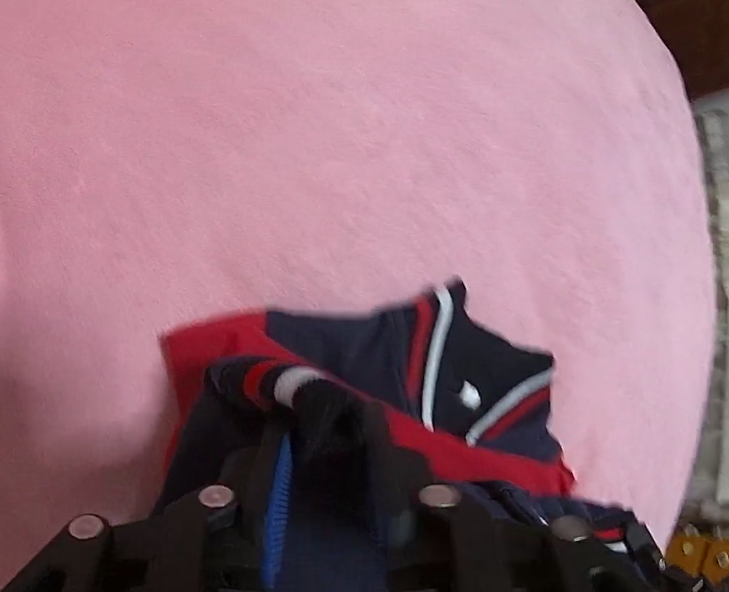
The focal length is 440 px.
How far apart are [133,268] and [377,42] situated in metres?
0.232

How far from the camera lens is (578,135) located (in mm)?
454

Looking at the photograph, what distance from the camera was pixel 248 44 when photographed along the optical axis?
0.722 feet

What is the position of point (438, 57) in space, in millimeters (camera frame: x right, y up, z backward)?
(64, 197, -317)

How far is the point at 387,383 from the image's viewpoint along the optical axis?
233mm

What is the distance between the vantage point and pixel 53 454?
0.480ft

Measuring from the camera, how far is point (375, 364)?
0.233 m

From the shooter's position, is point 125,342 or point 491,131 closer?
point 125,342

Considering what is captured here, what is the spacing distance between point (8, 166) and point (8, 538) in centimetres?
17.4

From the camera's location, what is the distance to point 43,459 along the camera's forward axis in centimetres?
14.3

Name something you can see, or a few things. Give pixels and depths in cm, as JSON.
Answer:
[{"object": "pink bed", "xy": [273, 95], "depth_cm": 22.8}]

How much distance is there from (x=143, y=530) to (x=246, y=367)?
0.293ft

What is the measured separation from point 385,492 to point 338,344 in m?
0.148

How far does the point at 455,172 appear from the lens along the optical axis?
0.309 m

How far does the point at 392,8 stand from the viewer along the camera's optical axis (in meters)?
0.294

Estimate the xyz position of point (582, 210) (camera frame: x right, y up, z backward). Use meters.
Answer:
(0.240, 0.093, -0.427)

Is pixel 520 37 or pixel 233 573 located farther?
pixel 520 37

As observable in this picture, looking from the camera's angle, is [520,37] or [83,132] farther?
[520,37]
